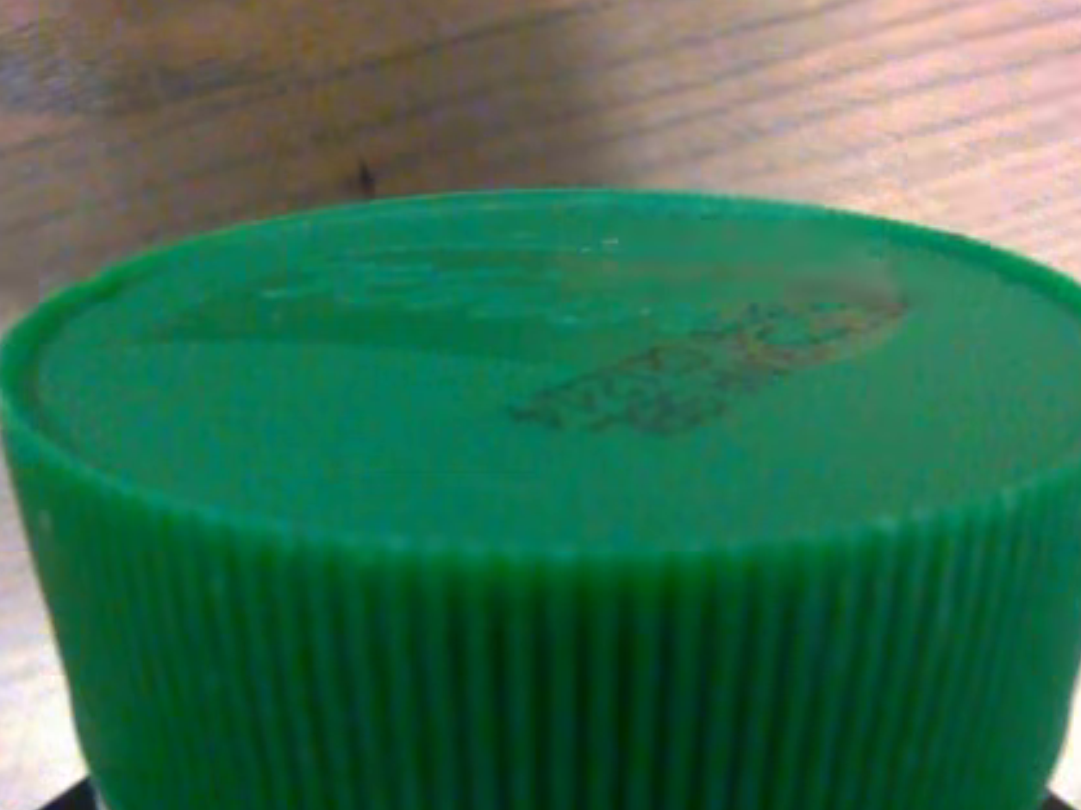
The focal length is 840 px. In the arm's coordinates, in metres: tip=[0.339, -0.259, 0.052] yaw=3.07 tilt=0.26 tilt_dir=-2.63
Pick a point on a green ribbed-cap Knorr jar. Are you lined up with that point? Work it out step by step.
Green ribbed-cap Knorr jar: pixel (658, 668)
Going straight down, the gripper lands at: (465, 526)
Gap right in the picture ~ 0.001 m
Gap up in the picture ~ 0.031 m, ignoring height (the point only appears below the landing spot because of the viewpoint)
Picture right, in the arm's axes = (cos(yaw), sin(yaw)) = (cos(3.07), sin(3.07)) = (-0.997, 0.072)
Picture up, in the arm's axes = (-sin(yaw), cos(yaw)) = (-0.072, -0.997)
Move = gap right * picture right + gap up * picture up = 0.001 * (-0.997, 0.072) + 0.031 * (-0.072, -0.997) = (-0.003, -0.031) m
Target = tip + move = (0.339, -0.259) + (-0.003, -0.031) = (0.336, -0.290) m
Length of the move = sqrt((-0.003)**2 + (-0.031)**2) = 0.031 m
Lined up (within 0.02 m)? 0.031 >= 0.02, so no
